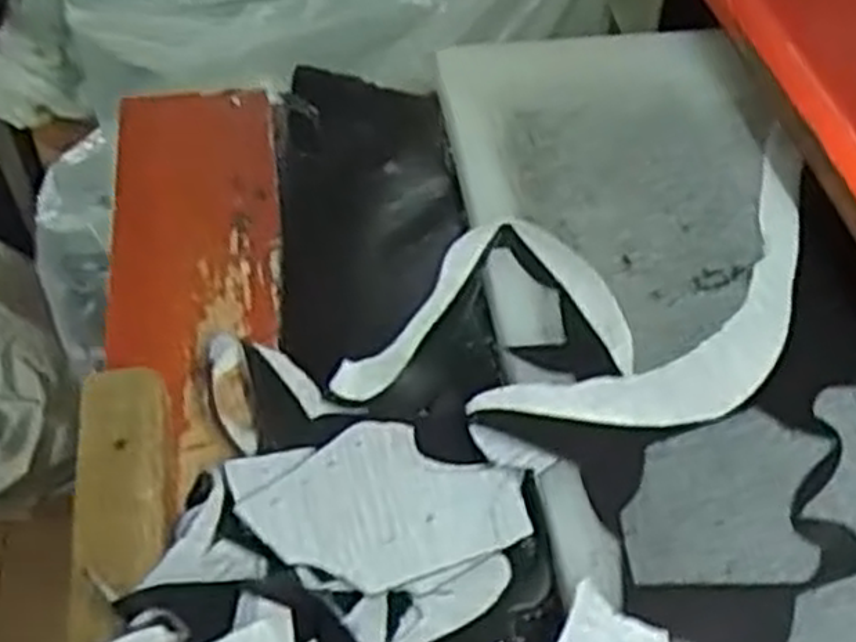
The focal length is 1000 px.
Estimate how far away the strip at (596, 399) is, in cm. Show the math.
Endpoints: (331, 388), (798, 236)
Real size ≈ 33.2 cm
Apparent size = √((798 - 331)² + (388 - 236)²) = 491 px
Depth = focal length · real size / apparent size = 1000 · 33.2 / 491 = 67.6 cm
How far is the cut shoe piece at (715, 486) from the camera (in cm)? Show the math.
Endpoints: (624, 549), (819, 549)
Real size ≈ 10.8 cm
Apparent size = 819 - 624 = 195 px
Depth = focal length · real size / apparent size = 1000 · 10.8 / 195 = 55.4 cm
